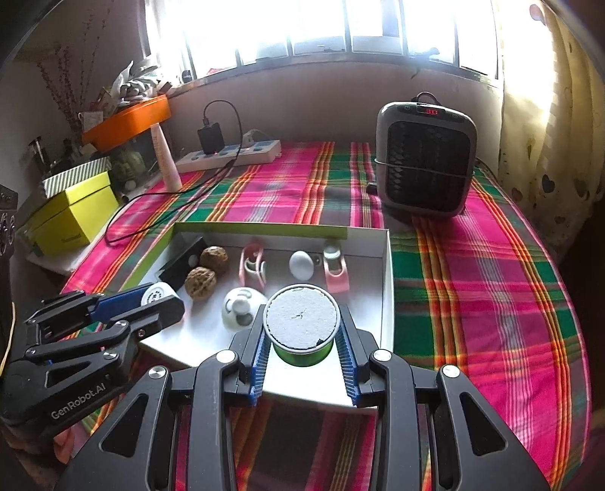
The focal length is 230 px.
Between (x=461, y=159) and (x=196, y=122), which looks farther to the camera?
(x=196, y=122)

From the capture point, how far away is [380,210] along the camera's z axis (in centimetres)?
27.6

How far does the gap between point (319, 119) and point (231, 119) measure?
236mm

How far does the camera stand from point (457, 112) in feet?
0.566

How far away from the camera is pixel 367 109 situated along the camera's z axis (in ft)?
1.513

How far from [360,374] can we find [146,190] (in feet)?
1.937

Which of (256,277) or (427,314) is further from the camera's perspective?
(256,277)

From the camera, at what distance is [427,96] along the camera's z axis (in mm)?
401

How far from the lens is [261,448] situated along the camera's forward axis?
0.369ft

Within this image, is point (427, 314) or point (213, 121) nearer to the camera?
point (427, 314)

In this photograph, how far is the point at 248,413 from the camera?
13.2cm

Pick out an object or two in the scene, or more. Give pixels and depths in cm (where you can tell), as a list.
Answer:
- yellow box (72, 215)
- orange tray (127, 120): 36.9 cm

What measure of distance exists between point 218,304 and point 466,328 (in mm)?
221

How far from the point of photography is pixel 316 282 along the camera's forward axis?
0.206 meters

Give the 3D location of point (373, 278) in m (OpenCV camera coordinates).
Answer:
(0.066, 0.023, 0.202)

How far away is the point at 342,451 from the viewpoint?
10.7cm

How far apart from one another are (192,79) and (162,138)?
324 mm

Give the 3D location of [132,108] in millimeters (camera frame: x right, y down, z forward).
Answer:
(-398, -345, 363)
